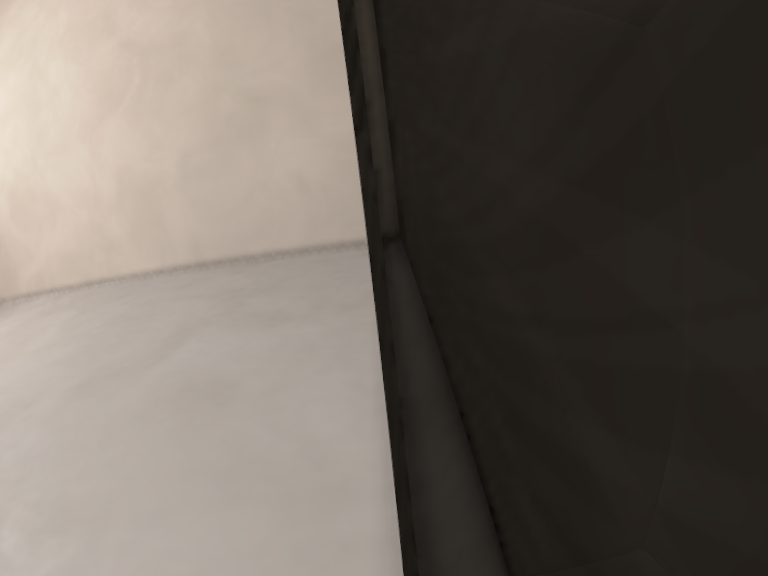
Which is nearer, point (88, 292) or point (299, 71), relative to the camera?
point (299, 71)

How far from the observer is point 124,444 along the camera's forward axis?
0.47 m

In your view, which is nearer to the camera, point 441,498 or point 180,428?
point 441,498

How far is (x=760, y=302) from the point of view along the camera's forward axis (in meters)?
0.05

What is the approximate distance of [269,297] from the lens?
107.7 centimetres

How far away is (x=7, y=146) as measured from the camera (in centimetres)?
132.0

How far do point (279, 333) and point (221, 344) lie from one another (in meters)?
0.14

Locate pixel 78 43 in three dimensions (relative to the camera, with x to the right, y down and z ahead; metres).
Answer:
(-1.516, -1.214, 1.197)

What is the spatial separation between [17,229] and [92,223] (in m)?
0.67

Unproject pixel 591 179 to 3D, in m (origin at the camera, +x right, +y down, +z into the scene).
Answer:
(0.076, -0.040, 0.123)

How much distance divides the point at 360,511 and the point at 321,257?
117.6 cm

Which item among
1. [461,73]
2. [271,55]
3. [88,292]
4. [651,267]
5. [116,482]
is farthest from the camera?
[88,292]

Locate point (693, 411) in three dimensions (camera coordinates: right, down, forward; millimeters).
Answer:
(84, 34, 77)

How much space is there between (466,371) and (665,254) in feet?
1.17

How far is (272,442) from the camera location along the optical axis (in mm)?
485

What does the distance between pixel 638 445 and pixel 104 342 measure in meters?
1.16

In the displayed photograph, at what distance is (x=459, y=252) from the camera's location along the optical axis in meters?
0.40

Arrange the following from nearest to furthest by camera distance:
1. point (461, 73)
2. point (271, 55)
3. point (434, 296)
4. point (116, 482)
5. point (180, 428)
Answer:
point (461, 73) < point (116, 482) < point (180, 428) < point (434, 296) < point (271, 55)

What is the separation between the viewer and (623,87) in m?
0.09

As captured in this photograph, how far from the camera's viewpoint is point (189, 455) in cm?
45.8

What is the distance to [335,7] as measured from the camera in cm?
126.3

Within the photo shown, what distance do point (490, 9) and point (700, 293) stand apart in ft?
0.64

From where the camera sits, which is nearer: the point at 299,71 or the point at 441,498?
the point at 441,498
